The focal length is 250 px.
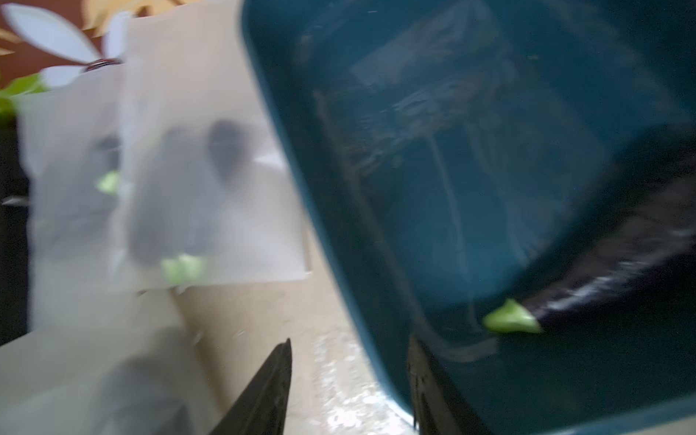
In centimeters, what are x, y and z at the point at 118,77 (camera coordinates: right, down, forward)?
(-32.1, -18.2, 34.2)

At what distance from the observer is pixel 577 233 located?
0.174 metres

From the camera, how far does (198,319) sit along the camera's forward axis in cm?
28.3

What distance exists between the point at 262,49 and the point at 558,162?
0.804ft

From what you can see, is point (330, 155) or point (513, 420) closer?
point (513, 420)

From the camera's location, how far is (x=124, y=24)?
365 millimetres

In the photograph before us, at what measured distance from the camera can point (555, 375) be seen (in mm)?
145

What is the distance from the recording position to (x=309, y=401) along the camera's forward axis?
0.756 ft

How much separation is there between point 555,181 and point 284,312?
0.822ft

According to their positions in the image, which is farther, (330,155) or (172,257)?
(172,257)

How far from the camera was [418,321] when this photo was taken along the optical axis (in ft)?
0.645

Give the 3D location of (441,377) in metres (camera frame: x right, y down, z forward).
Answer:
(0.028, 0.045, 0.075)

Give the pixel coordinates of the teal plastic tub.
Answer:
(301, 148)

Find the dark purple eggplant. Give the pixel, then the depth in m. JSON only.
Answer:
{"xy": [615, 259], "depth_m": 0.142}

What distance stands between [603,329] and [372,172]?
0.607ft

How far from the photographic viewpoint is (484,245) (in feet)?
0.630

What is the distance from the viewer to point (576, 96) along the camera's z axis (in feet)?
0.588

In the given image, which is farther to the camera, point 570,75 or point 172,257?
point 172,257

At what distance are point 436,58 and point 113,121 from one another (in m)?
0.406
